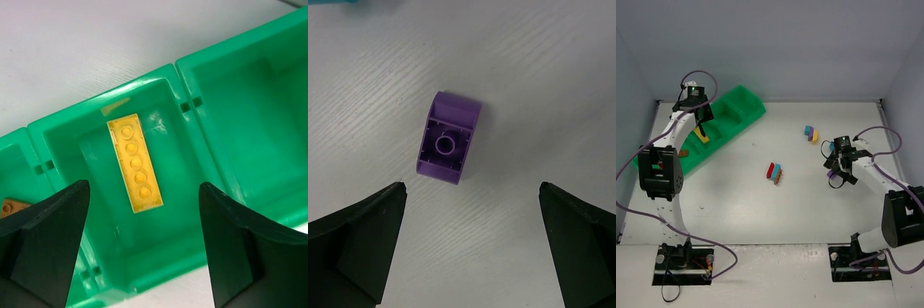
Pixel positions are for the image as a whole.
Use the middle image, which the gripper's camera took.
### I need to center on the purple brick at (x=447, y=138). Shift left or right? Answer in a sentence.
To line up with the purple brick at (x=447, y=138), the gripper must shift left.

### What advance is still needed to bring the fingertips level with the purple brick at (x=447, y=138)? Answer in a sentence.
To be level with the purple brick at (x=447, y=138), the gripper must still advance 38 mm.

